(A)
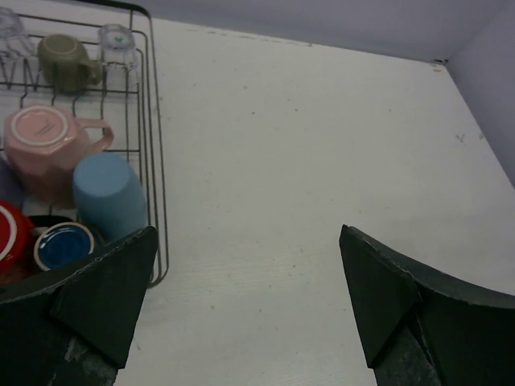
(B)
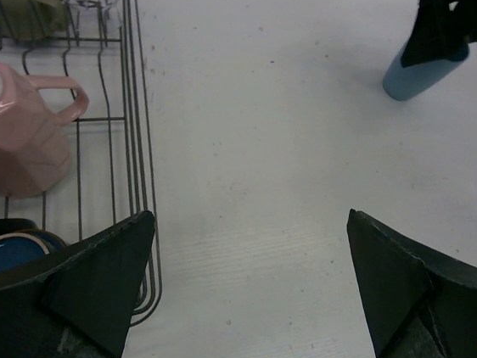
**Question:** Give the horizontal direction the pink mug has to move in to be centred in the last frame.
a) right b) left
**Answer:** a

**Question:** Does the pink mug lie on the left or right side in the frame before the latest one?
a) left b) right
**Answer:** a

